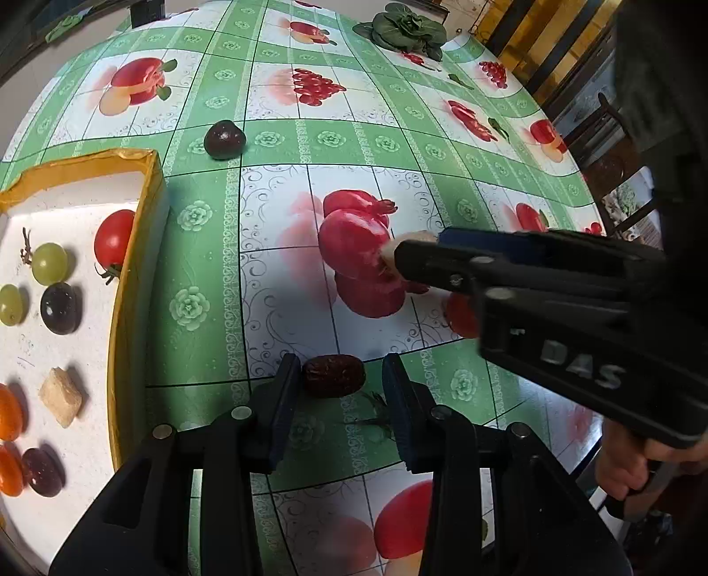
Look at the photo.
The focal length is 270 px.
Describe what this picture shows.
A black gripper is positioned around a wrinkled dark red fruit on a green and white fruit-patterned tablecloth, beside a yellow-rimmed white tray of small fruits, with another black gripper device at the right and leafy greens at the far end.

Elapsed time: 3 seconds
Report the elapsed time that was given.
The elapsed time given is 3 seconds.

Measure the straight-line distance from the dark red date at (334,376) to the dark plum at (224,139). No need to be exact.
roughly 16 cm

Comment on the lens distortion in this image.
The image has a wide-angle, fisheye-like distortion that makes the table's lines look curved.

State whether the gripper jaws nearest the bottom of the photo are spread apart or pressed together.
The jaws are spread apart, with a gap between their tips.

